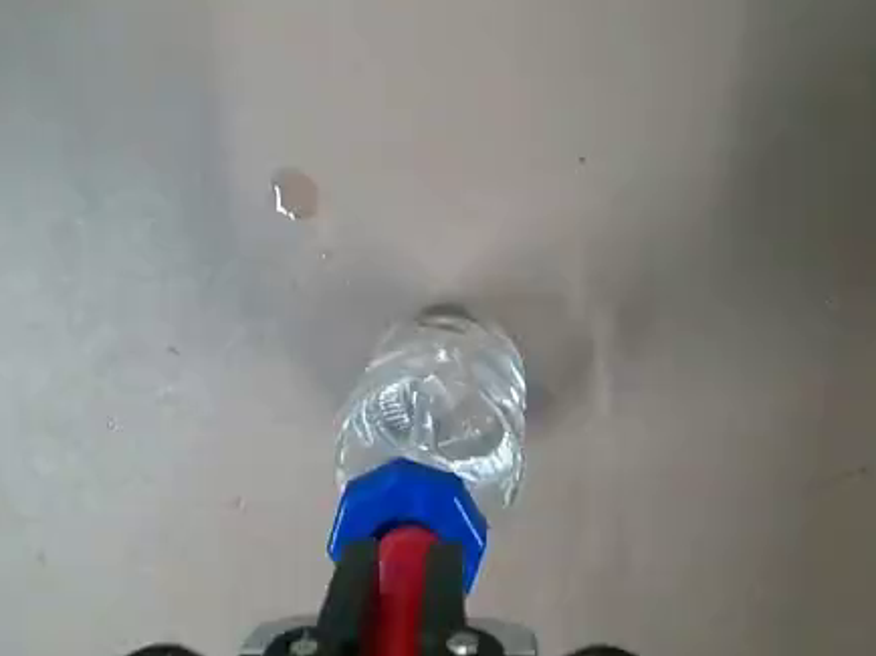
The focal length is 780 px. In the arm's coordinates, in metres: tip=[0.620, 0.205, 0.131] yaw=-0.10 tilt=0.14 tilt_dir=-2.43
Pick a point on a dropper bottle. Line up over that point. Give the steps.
Dropper bottle: at (430, 404)
Going straight down, the gripper lands at: (417, 537)
Gap right in the image ≈ -0.002 m
Gap up in the image ≈ 0.015 m
Image right, in the arm's axes = (cos(yaw), sin(yaw)) = (cos(-0.10), sin(-0.10)) = (0.995, -0.100)
Image up, in the arm's axes = (-sin(yaw), cos(yaw)) = (0.100, 0.995)
Move = gap right × image right + gap up × image up = -0.002 × (0.995, -0.100) + 0.015 × (0.100, 0.995) = (0.000, 0.015) m
Goal = tip + move = (0.620, 0.205) + (0.000, 0.015) = (0.620, 0.220) m
Length of the move = √(0.000² + 0.015²) = 0.015 m
Lined up to begin with (within 0.02 m)? 0.015 < 0.02, so yes
